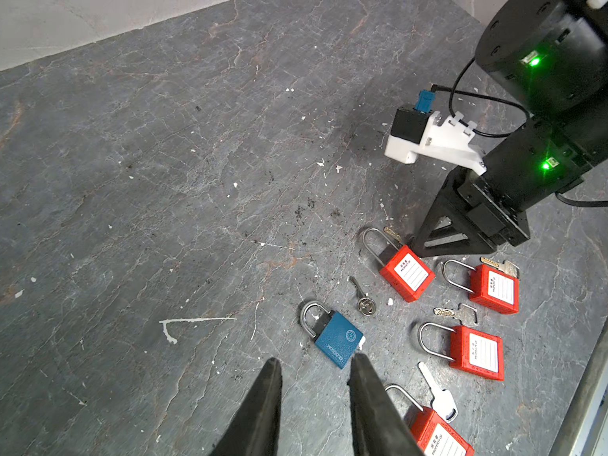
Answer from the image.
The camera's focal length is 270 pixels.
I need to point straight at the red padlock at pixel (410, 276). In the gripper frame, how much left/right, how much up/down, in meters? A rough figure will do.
right by 0.10 m; down by 0.09 m

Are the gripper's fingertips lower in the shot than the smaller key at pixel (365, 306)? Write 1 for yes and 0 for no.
1

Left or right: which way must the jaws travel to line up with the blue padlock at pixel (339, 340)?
right

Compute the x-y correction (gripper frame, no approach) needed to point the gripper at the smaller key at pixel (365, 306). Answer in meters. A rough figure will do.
right by 0.06 m; down by 0.11 m

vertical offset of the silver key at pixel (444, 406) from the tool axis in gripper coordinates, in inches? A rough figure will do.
down by 7 in

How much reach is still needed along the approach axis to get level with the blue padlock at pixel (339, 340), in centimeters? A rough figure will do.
around 12 cm

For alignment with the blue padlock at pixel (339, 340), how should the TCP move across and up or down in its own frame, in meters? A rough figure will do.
right by 0.02 m; down by 0.12 m

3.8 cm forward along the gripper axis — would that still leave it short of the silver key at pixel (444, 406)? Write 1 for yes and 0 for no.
1

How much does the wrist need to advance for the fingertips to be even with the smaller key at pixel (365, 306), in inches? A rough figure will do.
around 6 in

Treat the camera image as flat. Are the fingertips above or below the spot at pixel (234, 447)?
above

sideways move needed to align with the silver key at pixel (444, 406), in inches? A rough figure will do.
right by 5 in

